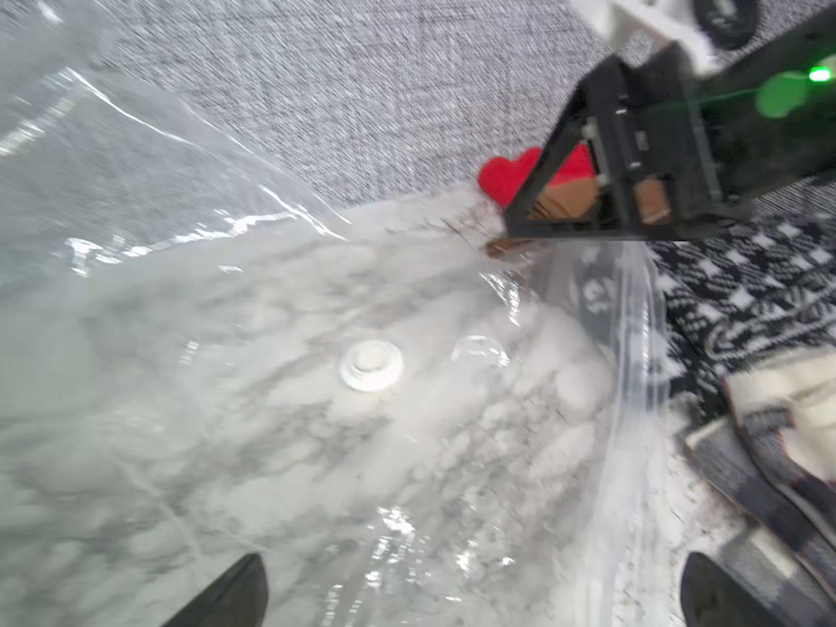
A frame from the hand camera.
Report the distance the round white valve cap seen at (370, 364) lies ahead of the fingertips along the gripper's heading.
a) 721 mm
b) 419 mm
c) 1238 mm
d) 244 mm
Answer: d) 244 mm
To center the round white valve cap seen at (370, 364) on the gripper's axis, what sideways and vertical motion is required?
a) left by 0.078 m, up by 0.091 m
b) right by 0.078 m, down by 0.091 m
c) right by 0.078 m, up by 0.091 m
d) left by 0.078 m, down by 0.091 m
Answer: d) left by 0.078 m, down by 0.091 m
